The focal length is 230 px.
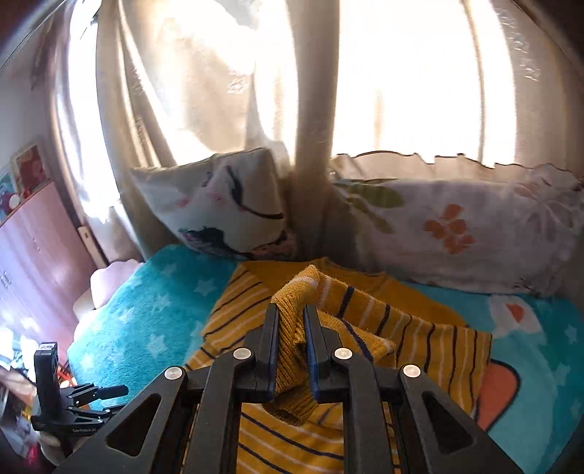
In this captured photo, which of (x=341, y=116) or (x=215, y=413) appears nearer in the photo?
(x=215, y=413)

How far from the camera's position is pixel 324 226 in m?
0.441

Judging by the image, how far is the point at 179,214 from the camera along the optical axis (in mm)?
420

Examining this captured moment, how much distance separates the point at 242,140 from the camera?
42.2cm

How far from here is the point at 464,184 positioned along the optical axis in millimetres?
222

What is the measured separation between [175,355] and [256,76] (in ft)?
1.586

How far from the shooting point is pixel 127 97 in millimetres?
390

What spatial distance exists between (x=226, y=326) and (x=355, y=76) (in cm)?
41.9

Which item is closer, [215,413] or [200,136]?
[215,413]

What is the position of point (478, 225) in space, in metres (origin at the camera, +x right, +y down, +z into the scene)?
(0.255, -0.035, 0.219)

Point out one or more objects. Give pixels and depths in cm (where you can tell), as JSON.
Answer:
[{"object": "pink cabinet", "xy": [33, 255]}, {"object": "curtains", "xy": [226, 91], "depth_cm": 38.4}]

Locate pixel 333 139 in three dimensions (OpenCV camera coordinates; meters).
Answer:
(0.067, -0.168, 0.304)

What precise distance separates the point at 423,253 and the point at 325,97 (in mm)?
270

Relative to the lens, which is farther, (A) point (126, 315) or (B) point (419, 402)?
(A) point (126, 315)

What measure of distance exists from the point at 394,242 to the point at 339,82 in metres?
0.253

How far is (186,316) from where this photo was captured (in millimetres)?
394

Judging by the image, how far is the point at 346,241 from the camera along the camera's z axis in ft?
1.397

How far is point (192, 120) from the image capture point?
0.403m
